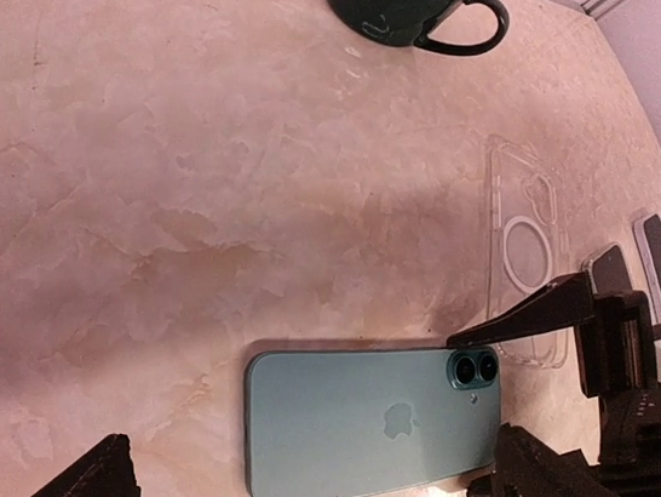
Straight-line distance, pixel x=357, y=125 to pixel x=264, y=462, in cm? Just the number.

18.3

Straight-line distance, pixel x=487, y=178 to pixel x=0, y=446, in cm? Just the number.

31.2

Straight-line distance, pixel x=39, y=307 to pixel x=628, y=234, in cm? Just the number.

47.8

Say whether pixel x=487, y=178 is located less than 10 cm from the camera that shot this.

No.

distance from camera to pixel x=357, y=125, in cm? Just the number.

24.0

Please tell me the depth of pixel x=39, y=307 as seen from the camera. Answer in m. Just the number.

0.146

